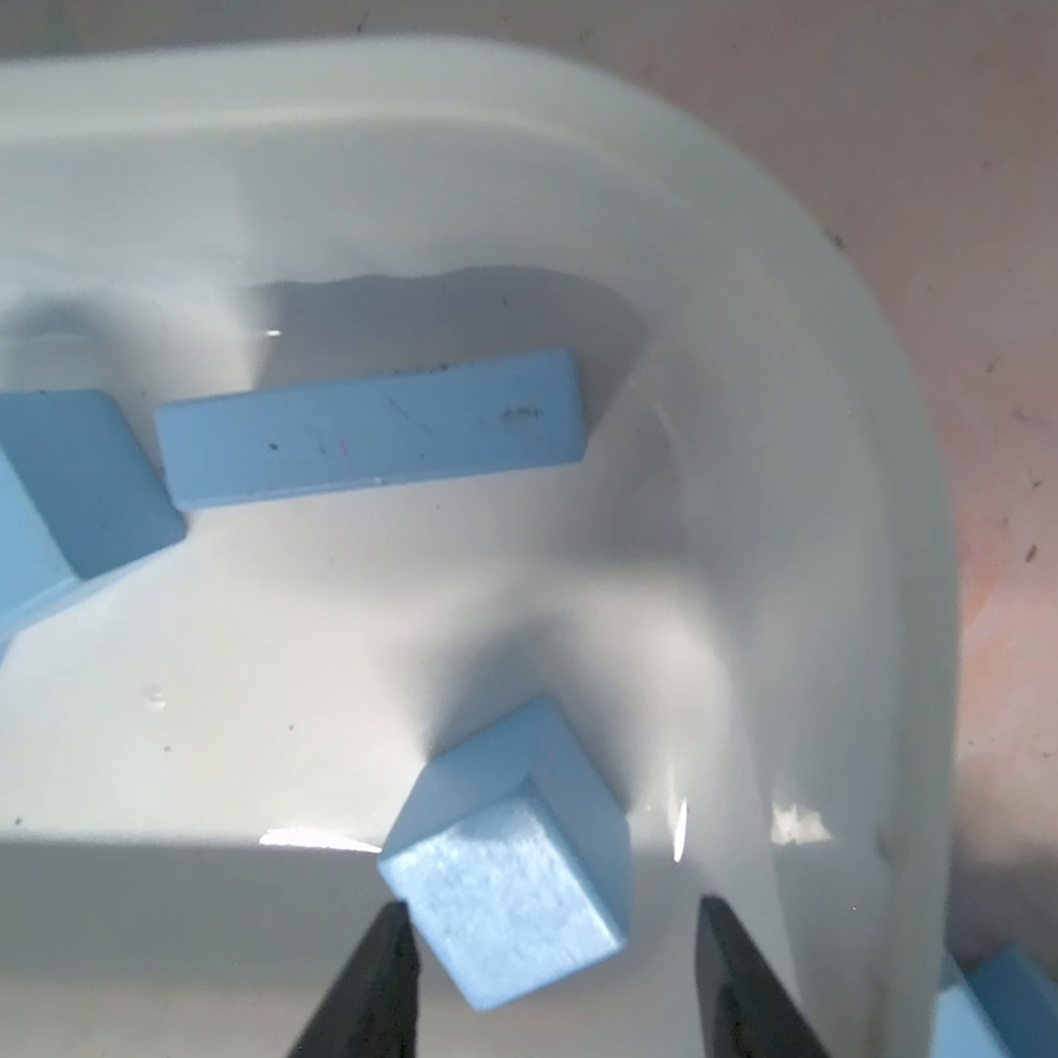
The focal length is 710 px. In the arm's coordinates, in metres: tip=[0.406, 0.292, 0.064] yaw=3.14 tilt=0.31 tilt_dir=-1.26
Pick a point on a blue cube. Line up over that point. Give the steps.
Blue cube: at (506, 876)
Where the gripper would land: (553, 859)
Error right in the picture: about -0.007 m
Error up in the picture: about -0.003 m
Picture right, in the arm's axes = (cos(yaw), sin(yaw)) = (cos(3.14), sin(3.14)) = (-1.000, 0.002)
Picture up, in the arm's axes = (-sin(yaw), cos(yaw)) = (-0.002, -1.000)
Move = error right * picture right + error up * picture up = -0.007 * (-1.000, 0.002) + (-0.003) * (-0.002, -1.000) = (0.007, 0.003) m
Target = tip + move = (0.406, 0.292) + (0.007, 0.003) = (0.413, 0.295) m
Length of the move = sqrt(0.007^2 + 0.003^2) = 0.008 m
Lined up before the move (within 0.02 m)? 0.008 < 0.02, so yes
